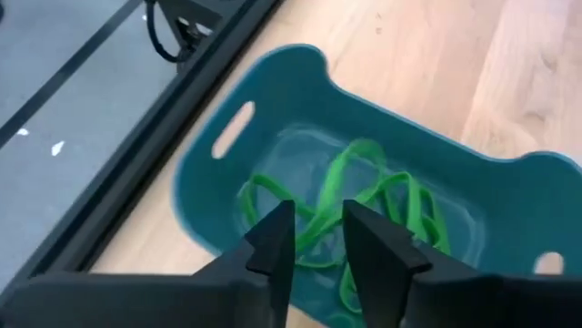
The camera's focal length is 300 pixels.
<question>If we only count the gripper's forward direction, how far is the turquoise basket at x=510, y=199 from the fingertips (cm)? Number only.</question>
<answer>3</answer>
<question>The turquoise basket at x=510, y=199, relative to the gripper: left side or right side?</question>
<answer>right</answer>
